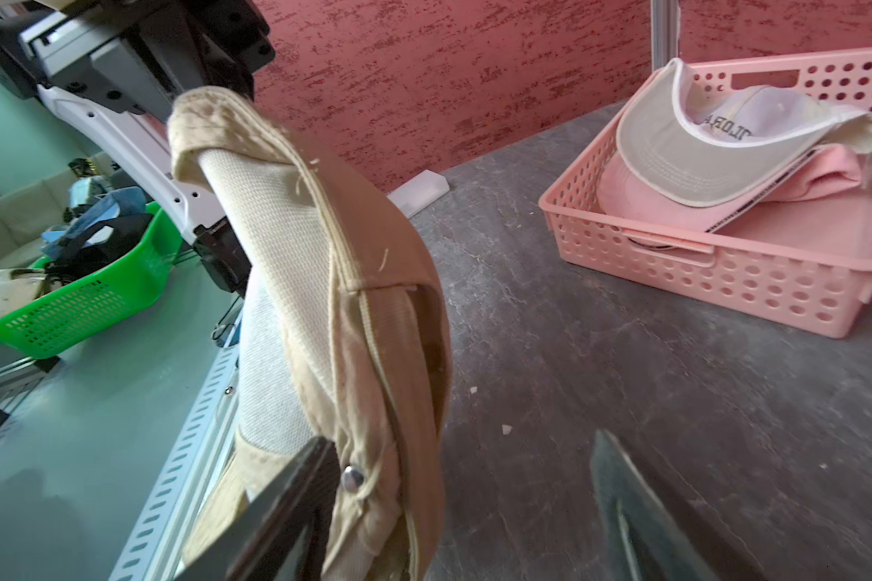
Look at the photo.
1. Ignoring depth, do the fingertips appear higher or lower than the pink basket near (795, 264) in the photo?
lower
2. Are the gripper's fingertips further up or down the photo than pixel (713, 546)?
up
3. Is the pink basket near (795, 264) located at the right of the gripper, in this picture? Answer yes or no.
yes
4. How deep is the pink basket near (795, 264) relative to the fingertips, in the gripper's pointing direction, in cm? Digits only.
16.0
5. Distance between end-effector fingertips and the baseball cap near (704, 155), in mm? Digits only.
433
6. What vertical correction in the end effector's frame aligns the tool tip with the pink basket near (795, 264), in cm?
down by 3.4
